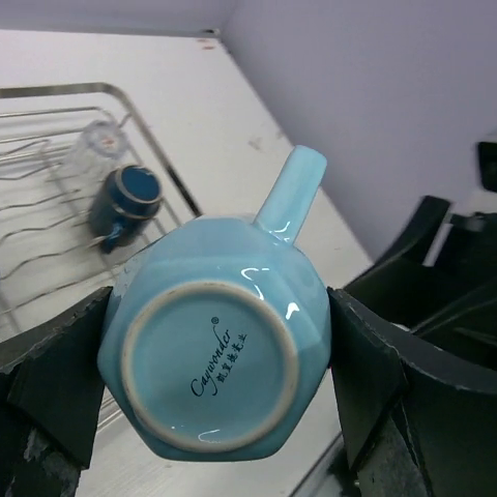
**If a flash went off at the camera, which object would its light reach first, the navy mug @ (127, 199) or the light blue cup?**
The light blue cup.

**If this photo were printed on thin paper and viewed from the front, which side would the navy mug be on, left or right?**
Left.

**In a camera frame with z pointing forward, is the z-offset from the light blue cup to the navy mug positive or negative?**
Positive.

**To avoid crossing, the arm entering from the image's left edge should take which object, the light blue cup or the navy mug?**
The navy mug.

**Treating the image as a 2D array with row 0 at the bottom, is the navy mug in a lower-numbered row than the light blue cup?**
No.

